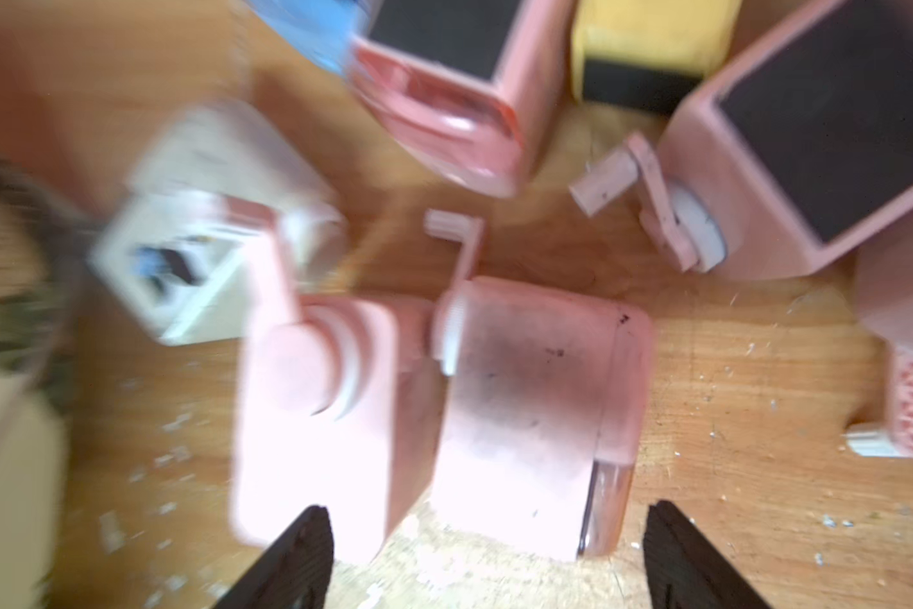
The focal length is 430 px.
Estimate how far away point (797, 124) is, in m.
0.108
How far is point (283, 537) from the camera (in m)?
0.082
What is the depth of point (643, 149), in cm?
13.1
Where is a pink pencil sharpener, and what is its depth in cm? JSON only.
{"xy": [865, 104], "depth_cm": 10.5}
